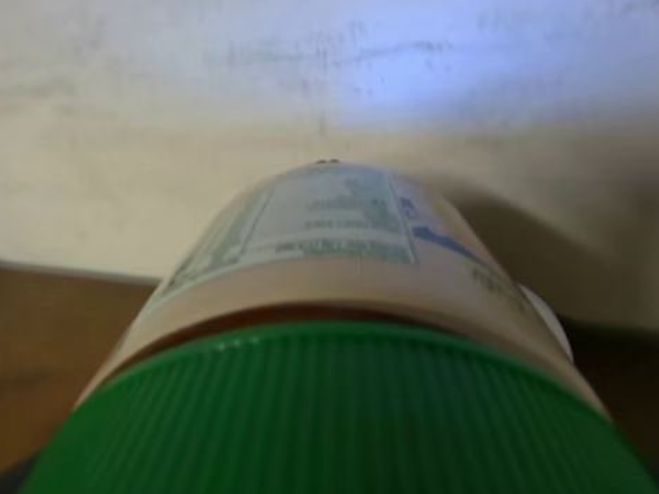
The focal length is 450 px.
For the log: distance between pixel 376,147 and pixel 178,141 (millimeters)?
80
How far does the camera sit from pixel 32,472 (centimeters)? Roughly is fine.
6
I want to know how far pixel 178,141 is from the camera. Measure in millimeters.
176
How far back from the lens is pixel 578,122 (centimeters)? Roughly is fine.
12
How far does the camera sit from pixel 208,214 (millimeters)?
209
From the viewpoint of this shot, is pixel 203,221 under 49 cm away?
Yes.
